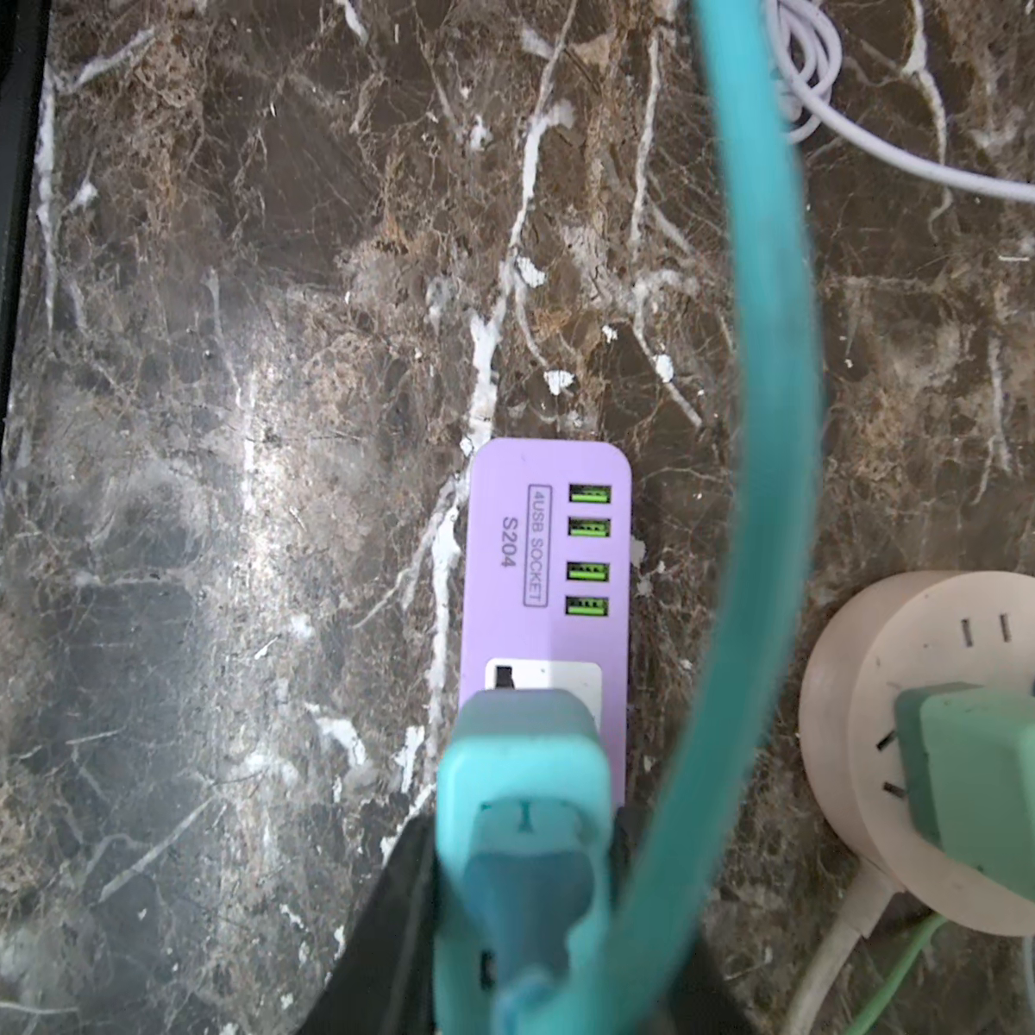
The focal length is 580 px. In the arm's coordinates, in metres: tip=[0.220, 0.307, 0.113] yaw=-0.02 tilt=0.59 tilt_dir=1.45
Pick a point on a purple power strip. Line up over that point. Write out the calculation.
Purple power strip: at (529, 644)
Spot straight below the gripper: (499, 710)
Error right in the image ≈ 0.008 m
Error up in the image ≈ 0.023 m
Image right, in the arm's axes = (cos(yaw), sin(yaw)) = (cos(-0.02), sin(-0.02)) = (1.000, -0.020)
Image up, in the arm's axes = (-sin(yaw), cos(yaw)) = (0.020, 1.000)
Move = error right · image right + error up · image up = 0.008 · (1.000, -0.020) + 0.023 · (0.020, 1.000) = (0.008, 0.023) m
Target = tip + move = (0.220, 0.307) + (0.008, 0.023) = (0.228, 0.330) m
Length of the move = √(0.008² + 0.023²) = 0.024 m
Lined up already (within 0.02 m)? 0.024 ≥ 0.02, so no
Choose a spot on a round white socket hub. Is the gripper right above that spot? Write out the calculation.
Round white socket hub: at (931, 627)
Spot straight below the gripper: (499, 710)
Error right in the image ≈ 0.131 m
Error up in the image ≈ 0.027 m
Image right, in the arm's axes = (cos(yaw), sin(yaw)) = (cos(-0.02), sin(-0.02)) = (1.000, -0.020)
Image up, in the arm's axes = (-sin(yaw), cos(yaw)) = (0.020, 1.000)
Move = error right · image right + error up · image up = 0.131 · (1.000, -0.020) + 0.027 · (0.020, 1.000) = (0.132, 0.024) m
Target = tip + move = (0.220, 0.307) + (0.132, 0.024) = (0.352, 0.331) m
Length of the move = √(0.132² + 0.024²) = 0.134 m
Lined up (within 0.02 m)? 0.134 ≥ 0.02, so no
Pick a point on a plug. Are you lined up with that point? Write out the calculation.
Plug: at (1018, 767)
Spot straight below the gripper: (499, 710)
Error right in the image ≈ 0.116 m
Error up in the image ≈ 0.000 m
Image right, in the arm's axes = (cos(yaw), sin(yaw)) = (cos(-0.02), sin(-0.02)) = (1.000, -0.020)
Image up, in the arm's axes = (-sin(yaw), cos(yaw)) = (0.020, 1.000)
Move = error right · image right + error up · image up = 0.116 · (1.000, -0.020) + 0.000 · (0.020, 1.000) = (0.116, -0.002) m
Target = tip + move = (0.220, 0.307) + (0.116, -0.002) = (0.336, 0.305) m
Length of the move = √(0.116² + (-0.002)²) = 0.116 m
Lined up (within 0.02 m)? 0.116 ≥ 0.02, so no
